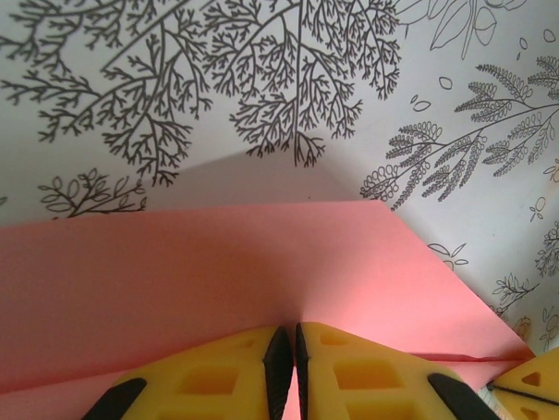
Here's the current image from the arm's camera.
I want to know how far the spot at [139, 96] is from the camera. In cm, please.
6.4
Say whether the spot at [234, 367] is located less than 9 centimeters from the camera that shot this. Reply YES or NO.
YES
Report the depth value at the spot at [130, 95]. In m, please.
0.064
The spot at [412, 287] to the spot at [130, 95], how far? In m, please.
0.091
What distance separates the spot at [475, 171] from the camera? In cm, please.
11.2
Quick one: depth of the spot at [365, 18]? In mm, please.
81
